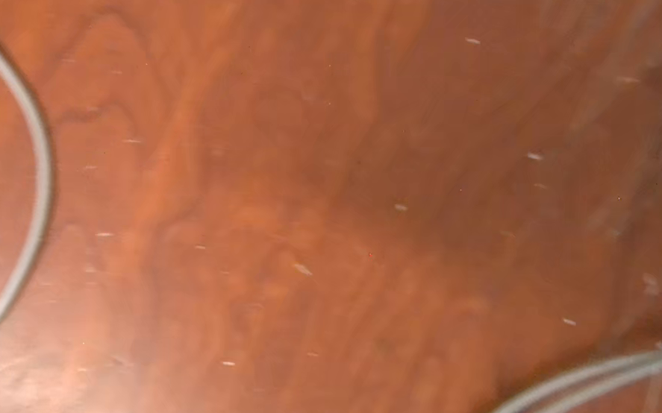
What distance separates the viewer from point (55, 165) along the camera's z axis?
16.7 cm

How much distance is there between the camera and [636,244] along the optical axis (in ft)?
0.699

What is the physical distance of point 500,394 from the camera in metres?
0.209

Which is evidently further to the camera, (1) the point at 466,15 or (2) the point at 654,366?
(2) the point at 654,366

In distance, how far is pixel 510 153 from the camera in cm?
20.1

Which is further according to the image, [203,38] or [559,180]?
[559,180]

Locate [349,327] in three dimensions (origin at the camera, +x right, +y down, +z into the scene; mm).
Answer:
(4, 41, 196)

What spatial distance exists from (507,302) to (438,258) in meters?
0.028

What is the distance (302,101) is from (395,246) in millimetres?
59

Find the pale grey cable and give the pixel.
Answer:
[32,113]

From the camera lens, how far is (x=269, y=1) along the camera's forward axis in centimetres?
17.8

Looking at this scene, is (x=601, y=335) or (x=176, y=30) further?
(x=601, y=335)

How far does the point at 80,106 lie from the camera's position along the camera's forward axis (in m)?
0.167

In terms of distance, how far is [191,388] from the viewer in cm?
18.6

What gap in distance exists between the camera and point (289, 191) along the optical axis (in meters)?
0.186

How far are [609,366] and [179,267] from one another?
0.503 ft

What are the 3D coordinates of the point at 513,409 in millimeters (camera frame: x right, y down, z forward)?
(59, 66, 209)
